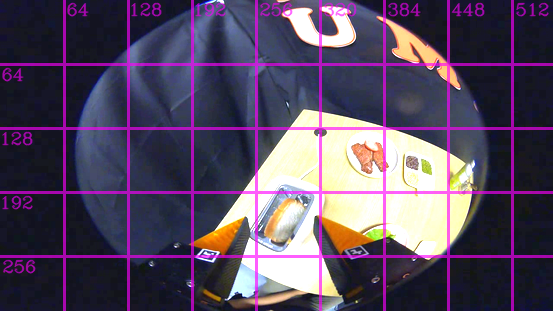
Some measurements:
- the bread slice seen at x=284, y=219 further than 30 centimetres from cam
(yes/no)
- No.
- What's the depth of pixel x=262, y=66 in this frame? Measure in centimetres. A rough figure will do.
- 66 centimetres.
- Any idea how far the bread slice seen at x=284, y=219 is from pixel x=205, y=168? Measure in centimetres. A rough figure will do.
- 66 centimetres.
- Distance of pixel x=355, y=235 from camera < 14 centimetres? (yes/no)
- Yes.
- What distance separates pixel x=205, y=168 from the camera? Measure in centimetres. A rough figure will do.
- 70 centimetres.
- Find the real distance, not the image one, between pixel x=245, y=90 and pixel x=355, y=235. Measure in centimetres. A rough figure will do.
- 87 centimetres.
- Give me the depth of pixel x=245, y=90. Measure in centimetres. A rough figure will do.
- 71 centimetres.
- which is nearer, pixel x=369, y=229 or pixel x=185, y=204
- Pixel x=369, y=229.
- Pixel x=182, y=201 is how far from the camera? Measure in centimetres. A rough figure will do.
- 62 centimetres.
